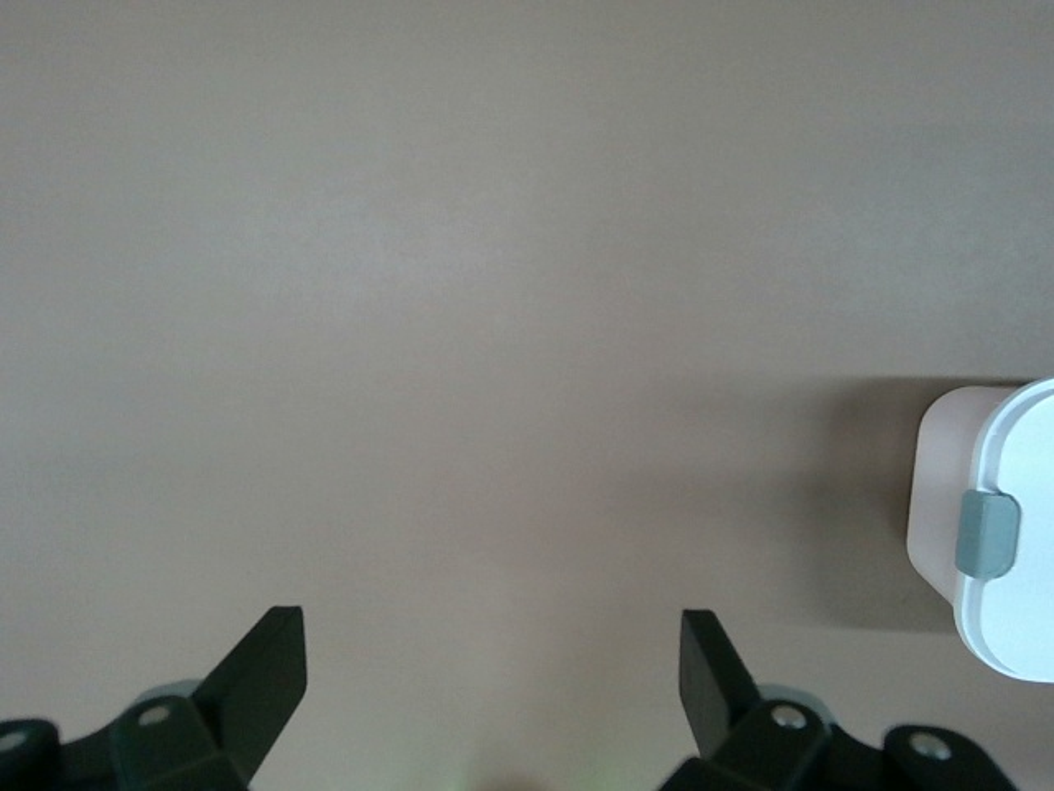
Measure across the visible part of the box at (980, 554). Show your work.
True span ≈ 21.8 cm
Edges: (980, 388), (980, 658)
Span in the image = 658 - 388 = 270 px
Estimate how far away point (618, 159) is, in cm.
60.1
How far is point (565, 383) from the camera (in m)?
0.635
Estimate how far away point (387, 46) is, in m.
0.600
